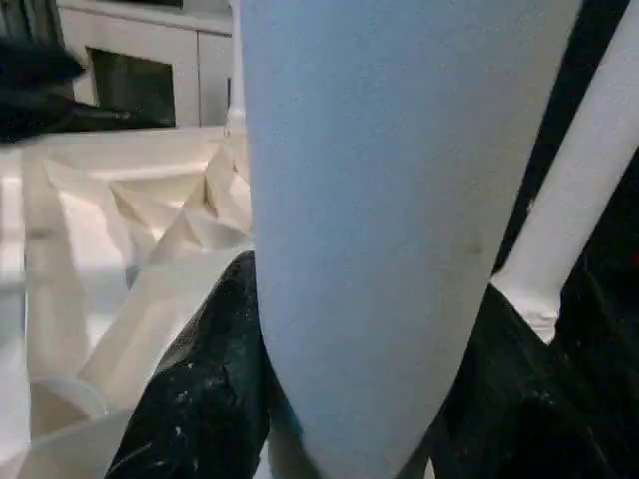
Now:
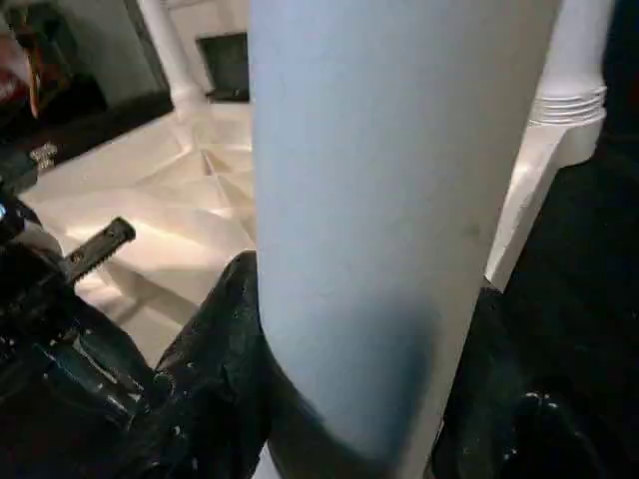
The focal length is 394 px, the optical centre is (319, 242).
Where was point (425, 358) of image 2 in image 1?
on the gripper
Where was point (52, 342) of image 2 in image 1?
out of view
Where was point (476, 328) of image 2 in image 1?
on the gripper
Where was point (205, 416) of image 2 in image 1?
on the gripper
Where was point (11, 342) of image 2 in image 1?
out of view
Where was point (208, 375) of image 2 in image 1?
on the gripper
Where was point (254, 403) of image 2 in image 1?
on the gripper
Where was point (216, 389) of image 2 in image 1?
on the gripper
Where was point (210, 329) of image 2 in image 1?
on the gripper
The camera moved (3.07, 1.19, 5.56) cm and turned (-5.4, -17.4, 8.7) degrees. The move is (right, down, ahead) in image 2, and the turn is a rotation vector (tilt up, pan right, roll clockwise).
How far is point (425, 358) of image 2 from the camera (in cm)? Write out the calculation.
Same point in image 1: it moves with the camera, so can't triangulate
Depth by eye: about 6.2 cm
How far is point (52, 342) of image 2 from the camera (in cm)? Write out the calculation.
Same point in image 1: out of view, so can't triangulate
Depth by eye: about 19.4 cm
